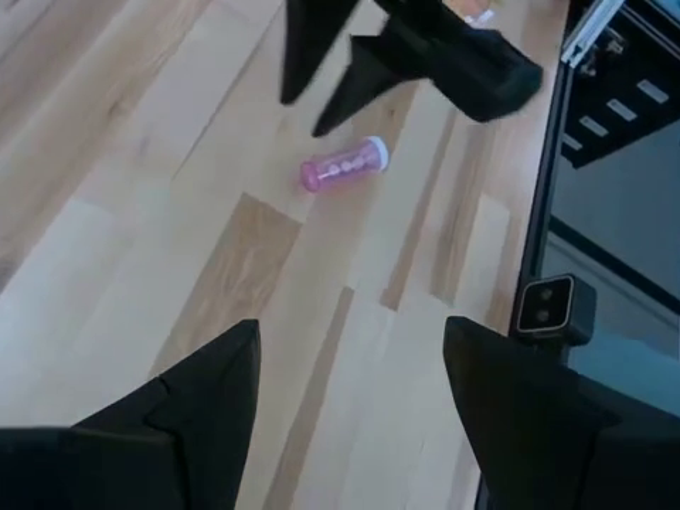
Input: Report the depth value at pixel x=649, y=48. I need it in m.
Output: about 0.579 m
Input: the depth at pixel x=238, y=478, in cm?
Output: about 8.6 cm
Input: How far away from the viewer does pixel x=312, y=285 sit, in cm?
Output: about 30.9 cm
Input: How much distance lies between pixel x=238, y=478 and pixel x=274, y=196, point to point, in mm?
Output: about 246 mm
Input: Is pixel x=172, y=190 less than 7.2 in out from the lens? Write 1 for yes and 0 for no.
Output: 0
